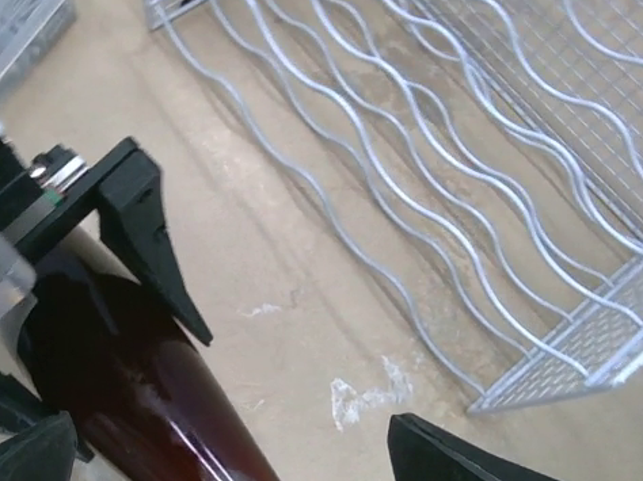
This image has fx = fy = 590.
The left-right offset of the wine bottle @ (109,355) with respect to the end effector is 0.054 metres to the left.
The forward distance from the fingertips along the gripper's pointing direction to the wine bottle @ (109,355) is 0.084 metres.
Measured at the fingertips, my distance to the rack @ (639,193) is 0.441 metres.
